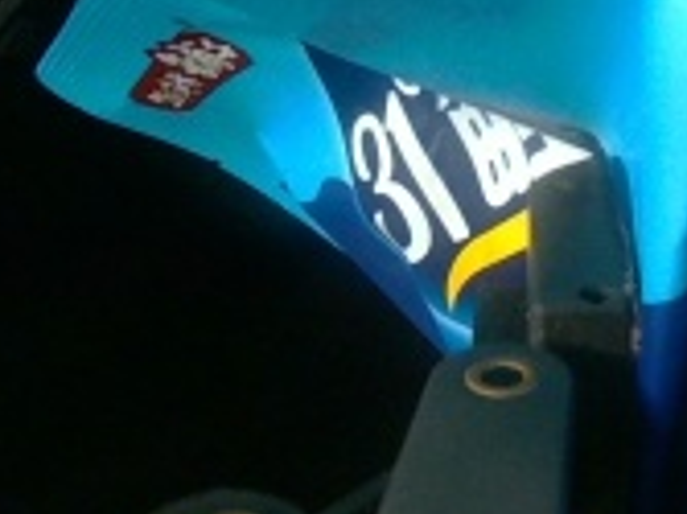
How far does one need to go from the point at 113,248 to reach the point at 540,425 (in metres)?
1.02

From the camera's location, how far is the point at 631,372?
80mm

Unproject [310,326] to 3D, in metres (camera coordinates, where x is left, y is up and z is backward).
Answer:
(0.035, -0.086, -1.151)

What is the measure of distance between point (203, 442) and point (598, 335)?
1112 millimetres

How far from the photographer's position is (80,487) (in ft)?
3.72

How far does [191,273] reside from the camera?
1.09 meters

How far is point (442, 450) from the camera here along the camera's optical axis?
65 millimetres

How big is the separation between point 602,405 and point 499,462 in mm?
22

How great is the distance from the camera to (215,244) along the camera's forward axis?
42.82 inches

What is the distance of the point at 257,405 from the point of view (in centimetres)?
116.0

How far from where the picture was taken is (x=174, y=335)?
1.11 m

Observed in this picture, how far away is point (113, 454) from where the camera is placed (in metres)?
1.13

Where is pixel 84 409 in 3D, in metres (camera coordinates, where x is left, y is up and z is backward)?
(0.284, -0.170, -1.106)

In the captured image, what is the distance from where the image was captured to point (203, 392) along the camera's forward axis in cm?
113.7

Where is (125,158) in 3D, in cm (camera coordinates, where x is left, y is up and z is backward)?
(22.8, 10.9, -102.9)
